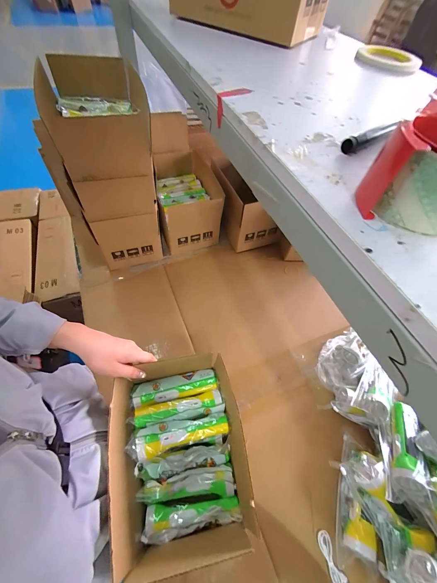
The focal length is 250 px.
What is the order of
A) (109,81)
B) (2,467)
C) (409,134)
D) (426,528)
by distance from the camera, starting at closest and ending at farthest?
(409,134) < (2,467) < (426,528) < (109,81)

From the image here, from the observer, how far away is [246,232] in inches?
31.43

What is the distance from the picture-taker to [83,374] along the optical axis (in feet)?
1.568

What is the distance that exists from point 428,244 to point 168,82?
0.865 metres

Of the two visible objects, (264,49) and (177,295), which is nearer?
(264,49)

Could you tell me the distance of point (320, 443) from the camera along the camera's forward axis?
56.2 cm

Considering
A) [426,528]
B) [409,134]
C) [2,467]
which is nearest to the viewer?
[409,134]

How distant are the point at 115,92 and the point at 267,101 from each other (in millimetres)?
475

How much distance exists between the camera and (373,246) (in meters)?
0.180

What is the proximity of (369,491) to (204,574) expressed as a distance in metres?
0.332

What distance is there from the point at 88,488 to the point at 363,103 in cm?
78.4

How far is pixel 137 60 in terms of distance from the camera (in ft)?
2.165

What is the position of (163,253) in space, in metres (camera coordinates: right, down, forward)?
(-0.184, -0.124, 0.818)

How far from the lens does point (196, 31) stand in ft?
1.615

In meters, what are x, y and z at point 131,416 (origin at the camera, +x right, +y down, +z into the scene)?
(-0.161, 0.231, 0.455)

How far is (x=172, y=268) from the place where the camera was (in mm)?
803

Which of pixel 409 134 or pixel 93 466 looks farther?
pixel 93 466

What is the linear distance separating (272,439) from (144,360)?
357 mm

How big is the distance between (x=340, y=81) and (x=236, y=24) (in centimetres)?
21.8

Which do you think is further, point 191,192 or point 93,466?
point 191,192

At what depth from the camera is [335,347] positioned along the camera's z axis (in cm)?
66.4

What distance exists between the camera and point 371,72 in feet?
1.388

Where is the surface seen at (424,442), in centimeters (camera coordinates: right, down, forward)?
(41.1, 30.1, 49.1)
